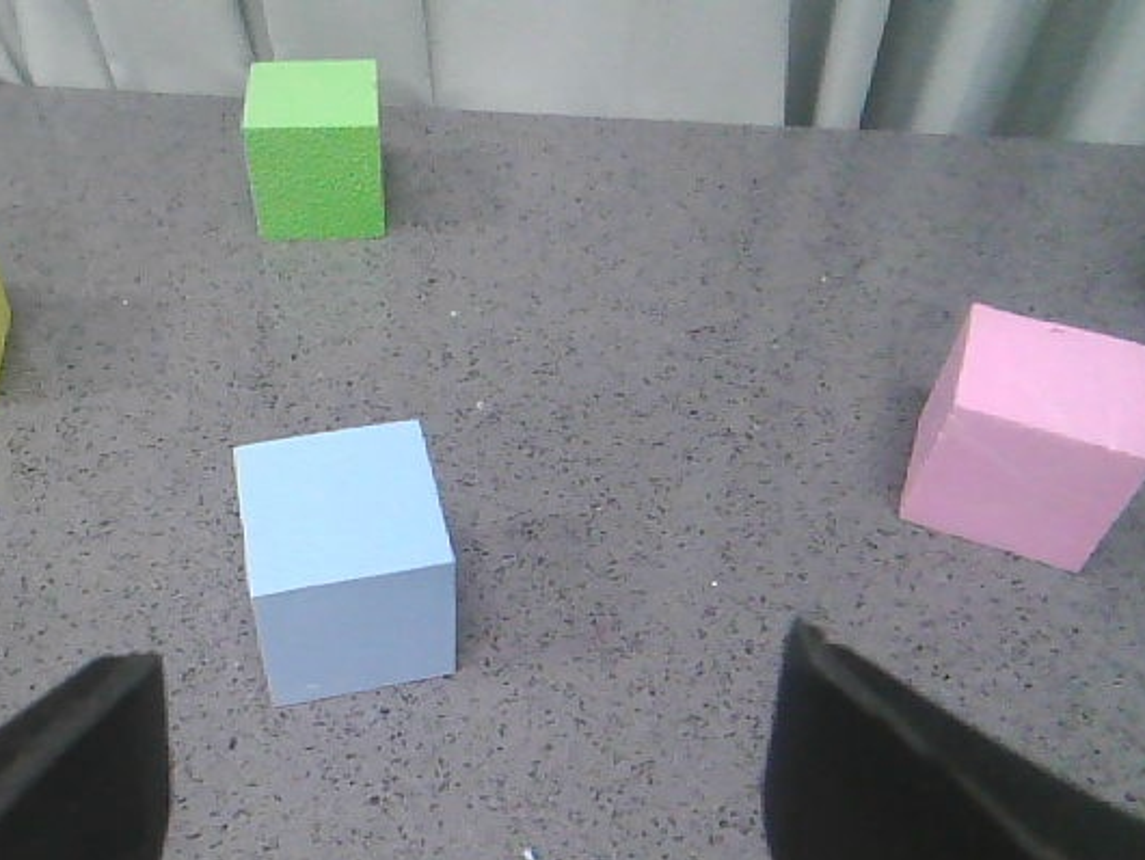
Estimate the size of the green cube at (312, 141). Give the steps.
Physical span ≈ 8.3 cm
Opposite edges: (309, 62), (316, 239)
Span in the image = √((316 - 309)² + (239 - 62)²) = 177 px
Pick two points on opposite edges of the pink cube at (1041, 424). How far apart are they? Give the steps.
Physical span ≈ 8.1 cm
Opposite edges: (1004, 548), (1071, 329)
Span in the image = √((1071 - 1004)² + (548 - 329)²) = 229 px
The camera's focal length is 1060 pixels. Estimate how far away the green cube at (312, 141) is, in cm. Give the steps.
Depth = focal length × physical span / span in the image = 1060 × 8.3 / 177 = 49.7 cm
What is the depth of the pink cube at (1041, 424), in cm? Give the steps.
Depth = focal length × physical span / span in the image = 1060 × 8.1 / 229 = 37.5 cm
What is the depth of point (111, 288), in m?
0.491
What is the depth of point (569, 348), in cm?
46.4
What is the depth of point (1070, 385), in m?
0.360
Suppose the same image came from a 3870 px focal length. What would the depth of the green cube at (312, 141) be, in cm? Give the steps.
Depth = focal length × physical span / span in the image = 3870 × 8.3 / 177 = 181.5 cm
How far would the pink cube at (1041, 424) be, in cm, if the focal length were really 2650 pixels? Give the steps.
Depth = focal length × physical span / span in the image = 2650 × 8.1 / 229 = 93.7 cm
